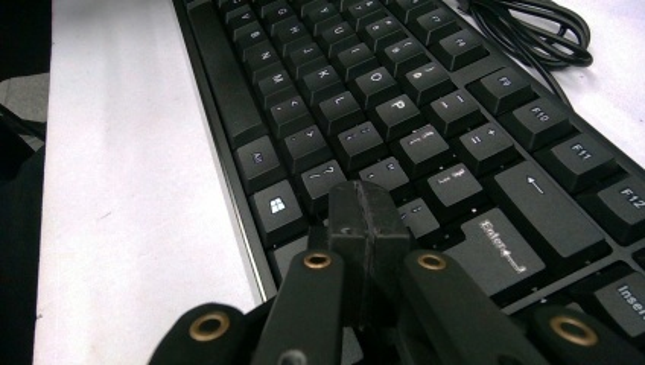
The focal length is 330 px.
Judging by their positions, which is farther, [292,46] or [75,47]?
[75,47]

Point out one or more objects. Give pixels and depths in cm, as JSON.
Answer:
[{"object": "Enter key", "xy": [495, 247], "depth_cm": 9.8}]

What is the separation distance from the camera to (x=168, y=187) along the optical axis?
15.5 centimetres

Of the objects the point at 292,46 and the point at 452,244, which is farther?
the point at 292,46

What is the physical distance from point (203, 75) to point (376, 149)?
4.04 inches

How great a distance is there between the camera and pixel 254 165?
13.1 cm

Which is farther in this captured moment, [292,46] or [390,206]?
[292,46]

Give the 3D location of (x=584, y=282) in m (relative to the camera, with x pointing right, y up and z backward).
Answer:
(0.074, -0.028, -0.092)

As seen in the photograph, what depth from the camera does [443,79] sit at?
0.435ft

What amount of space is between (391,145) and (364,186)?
0.142 feet

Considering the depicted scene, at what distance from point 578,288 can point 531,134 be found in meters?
0.051

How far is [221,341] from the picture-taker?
5.3 cm

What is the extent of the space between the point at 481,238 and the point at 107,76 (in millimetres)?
229

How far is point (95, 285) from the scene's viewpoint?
0.136 meters

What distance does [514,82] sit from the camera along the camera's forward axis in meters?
0.125

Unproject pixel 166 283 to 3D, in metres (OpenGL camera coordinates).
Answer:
(-0.062, -0.040, -0.131)

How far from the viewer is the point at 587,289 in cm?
8.9

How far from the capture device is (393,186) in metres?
0.114
